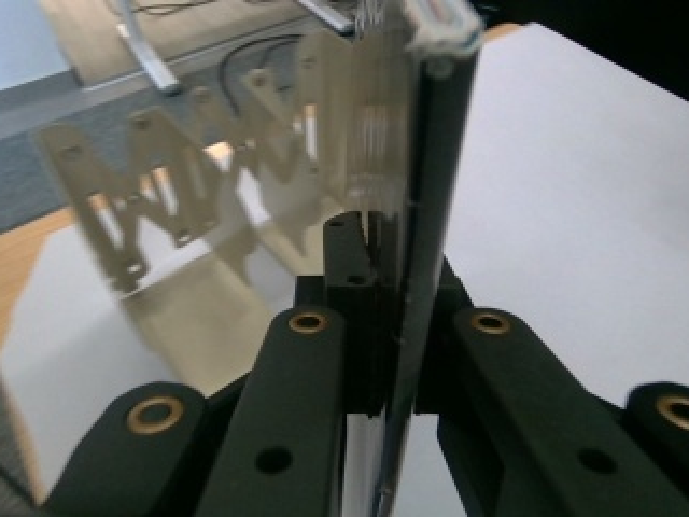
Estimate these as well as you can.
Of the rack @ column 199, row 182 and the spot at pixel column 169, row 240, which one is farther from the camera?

the spot at pixel column 169, row 240

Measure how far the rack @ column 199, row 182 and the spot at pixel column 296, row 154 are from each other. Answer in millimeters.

78 mm

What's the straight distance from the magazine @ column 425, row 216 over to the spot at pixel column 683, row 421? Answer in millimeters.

43 mm

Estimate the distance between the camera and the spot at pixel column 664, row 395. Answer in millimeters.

63 mm

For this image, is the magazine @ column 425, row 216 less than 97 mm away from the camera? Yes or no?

yes

